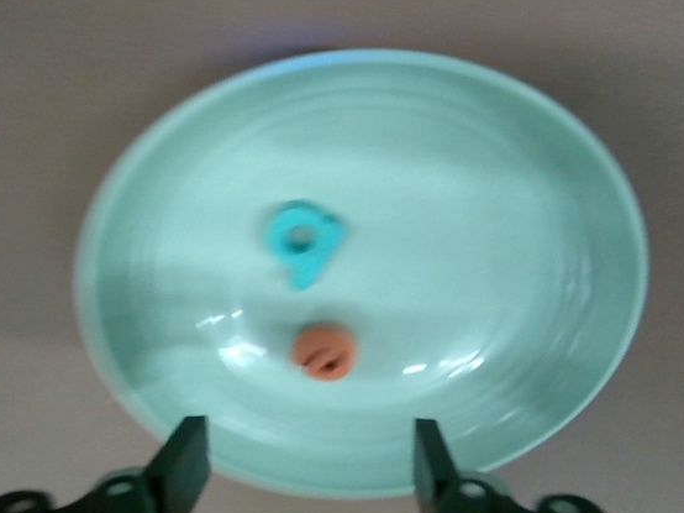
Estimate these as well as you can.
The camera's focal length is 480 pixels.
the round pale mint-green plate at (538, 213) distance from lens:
17 cm
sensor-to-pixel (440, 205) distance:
17 cm
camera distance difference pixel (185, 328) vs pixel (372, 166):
3 cm
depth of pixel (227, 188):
17 cm
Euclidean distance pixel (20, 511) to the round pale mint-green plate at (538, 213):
17 cm
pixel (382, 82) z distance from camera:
14 cm
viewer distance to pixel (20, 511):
10 cm
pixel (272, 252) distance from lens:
18 cm
